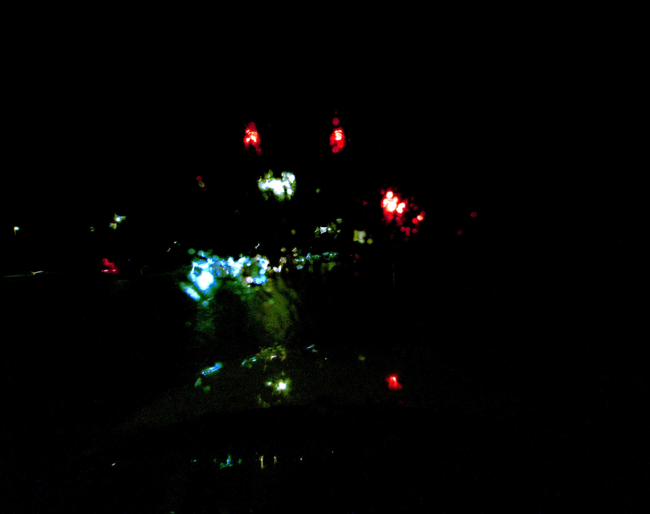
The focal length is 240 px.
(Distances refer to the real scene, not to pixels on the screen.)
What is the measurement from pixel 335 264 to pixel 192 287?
5897 cm

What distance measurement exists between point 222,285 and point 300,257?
38599 millimetres

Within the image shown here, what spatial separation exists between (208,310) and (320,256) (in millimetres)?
63860

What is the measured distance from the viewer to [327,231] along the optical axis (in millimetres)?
70543

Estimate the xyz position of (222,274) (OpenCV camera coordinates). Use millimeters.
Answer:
(-8354, 1456, 18950)

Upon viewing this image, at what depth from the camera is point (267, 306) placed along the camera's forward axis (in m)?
7.61

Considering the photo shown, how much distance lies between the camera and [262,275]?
19.9m

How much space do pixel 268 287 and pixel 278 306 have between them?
15.2ft

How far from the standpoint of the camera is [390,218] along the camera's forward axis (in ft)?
93.5

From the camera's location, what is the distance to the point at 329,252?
70.8 meters

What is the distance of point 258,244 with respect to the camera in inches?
784

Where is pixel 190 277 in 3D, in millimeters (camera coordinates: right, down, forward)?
(-14072, 2234, 24670)

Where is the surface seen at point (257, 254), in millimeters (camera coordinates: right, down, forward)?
(-5849, -123, 19686)

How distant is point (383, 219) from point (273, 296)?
208 inches

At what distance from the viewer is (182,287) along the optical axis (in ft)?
41.9

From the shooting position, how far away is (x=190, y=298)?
9.16 m

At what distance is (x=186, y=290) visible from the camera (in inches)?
453
